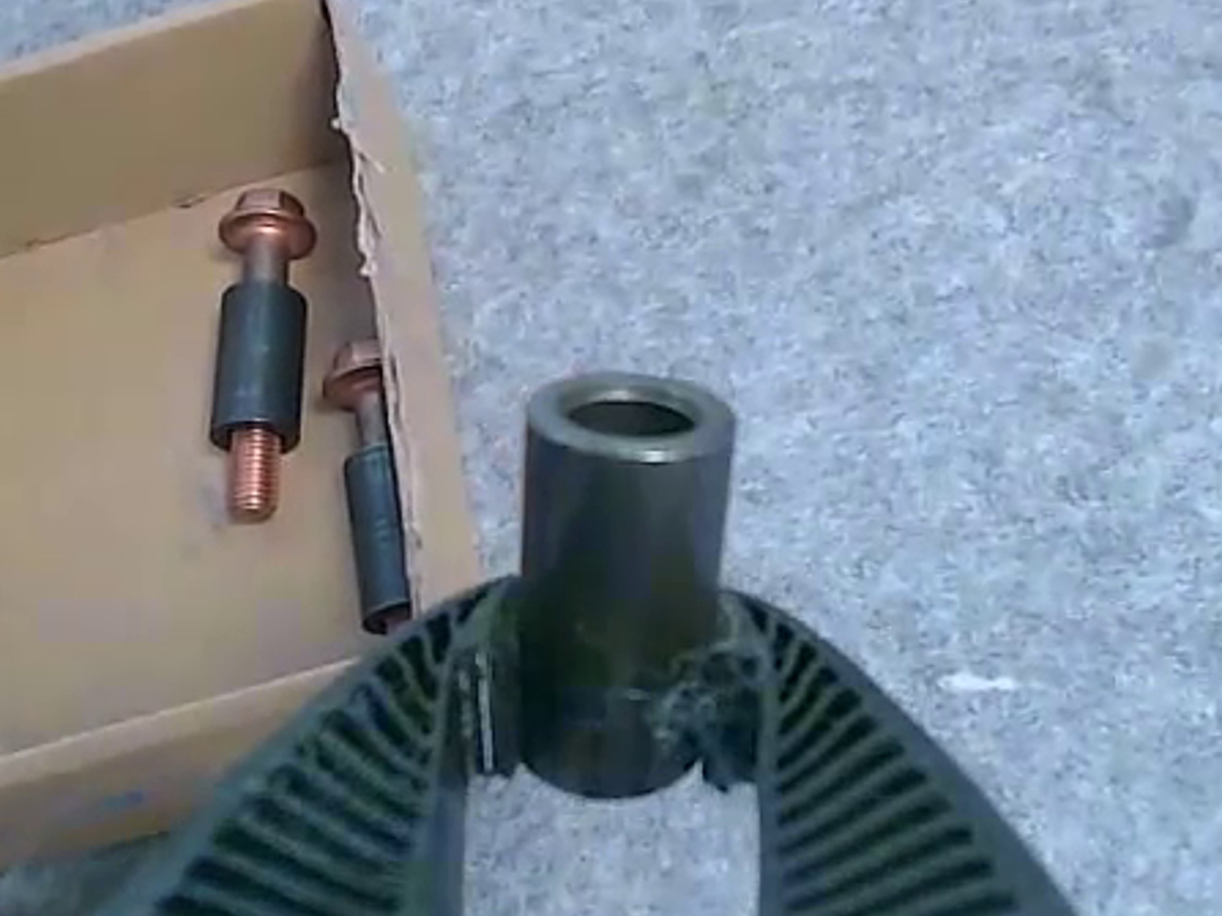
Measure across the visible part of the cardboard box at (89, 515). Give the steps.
Physical span ~ 15.7 cm
Opposite edges: (13, 66), (143, 831)
Apparent span = sqrt((143 - 13)**2 + (831 - 66)**2) = 776 px
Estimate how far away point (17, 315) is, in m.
0.294
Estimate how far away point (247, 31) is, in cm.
26.2
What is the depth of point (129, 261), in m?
0.296
